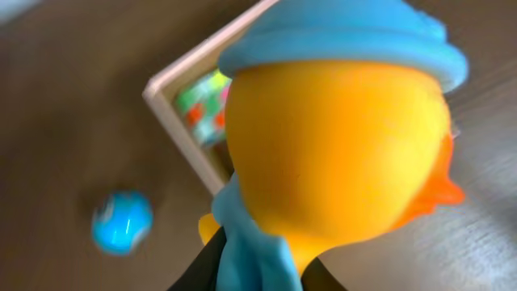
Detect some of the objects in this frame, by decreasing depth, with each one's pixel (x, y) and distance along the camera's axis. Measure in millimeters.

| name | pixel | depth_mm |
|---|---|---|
| blue ball | [125, 219] | 268 |
| wooden box | [194, 59] | 231 |

